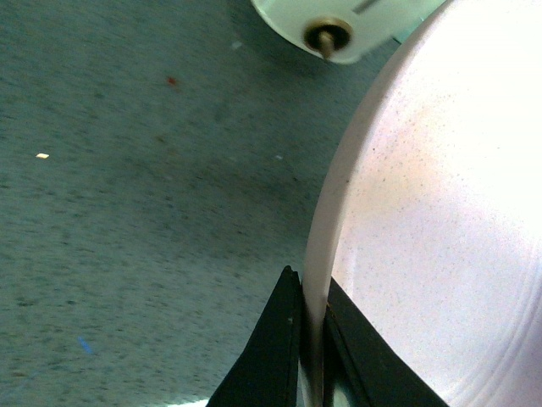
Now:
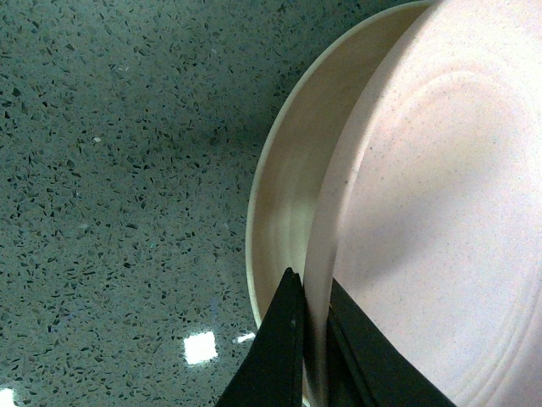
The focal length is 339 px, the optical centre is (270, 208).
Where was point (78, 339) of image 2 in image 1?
hidden
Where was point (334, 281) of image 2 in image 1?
on the gripper
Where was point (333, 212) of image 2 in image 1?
moved
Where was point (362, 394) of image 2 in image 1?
on the gripper
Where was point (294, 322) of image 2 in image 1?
on the gripper
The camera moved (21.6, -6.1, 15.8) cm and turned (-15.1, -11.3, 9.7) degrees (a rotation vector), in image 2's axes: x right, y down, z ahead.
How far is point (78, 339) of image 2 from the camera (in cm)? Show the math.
Same point in image 1: hidden, so can't triangulate
Depth by eye ≈ 14.0 cm
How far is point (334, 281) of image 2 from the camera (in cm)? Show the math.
Same point in image 1: it moves with the camera, so can't triangulate
Depth by eye ≈ 8.8 cm
